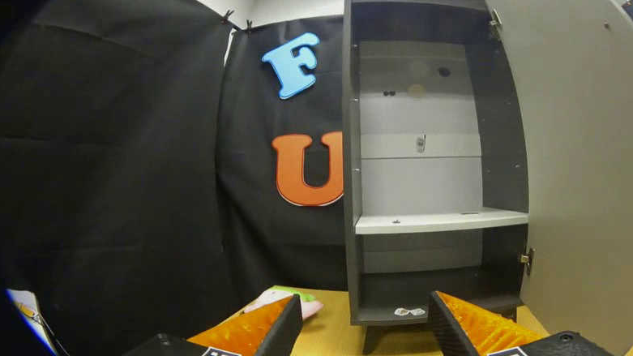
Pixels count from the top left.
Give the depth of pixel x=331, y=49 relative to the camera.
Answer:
37.3 in.
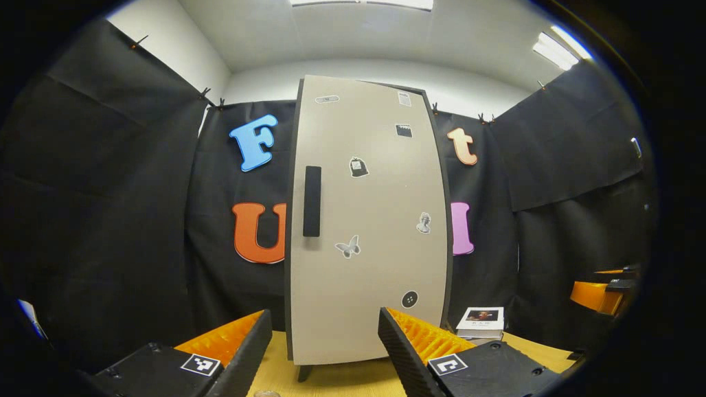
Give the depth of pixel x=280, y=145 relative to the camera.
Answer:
38.3 in.
